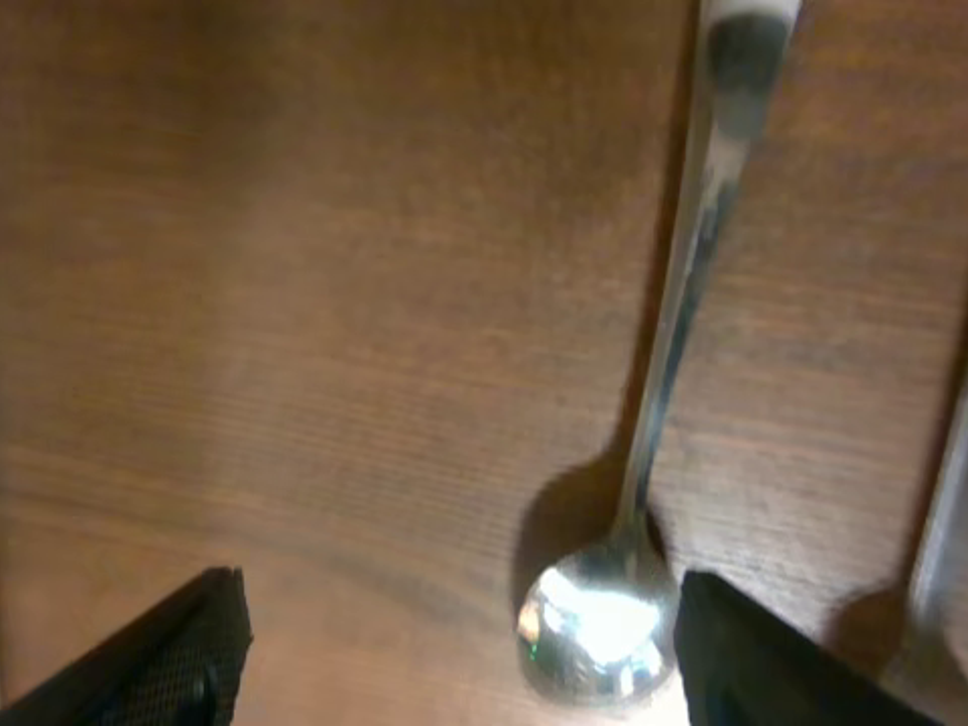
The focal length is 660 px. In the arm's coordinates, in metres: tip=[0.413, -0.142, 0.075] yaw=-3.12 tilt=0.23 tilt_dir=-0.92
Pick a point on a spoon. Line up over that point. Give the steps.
Spoon: pixel (595, 616)
Where the gripper would land: (495, 424)
Error right in the picture ≈ 0.029 m
Error up in the picture ≈ -0.053 m
Picture right, in the arm's axes = (cos(yaw), sin(yaw)) = (cos(-3.12), sin(-3.12)) = (-1.000, -0.022)
Picture up, in the arm's axes = (-sin(yaw), cos(yaw)) = (0.022, -1.000)
Move = error right · picture right + error up · picture up = 0.029 · (-1.000, -0.022) + (-0.053) · (0.022, -1.000) = (-0.030, 0.052) m
New position = tip + move = (0.413, -0.142) + (-0.030, 0.052) = (0.383, -0.090) m
Distance to move = √((-0.030)² + 0.052²) = 0.060 m
Lined up to begin with (within 0.02 m)? 0.060 ≥ 0.02, so no
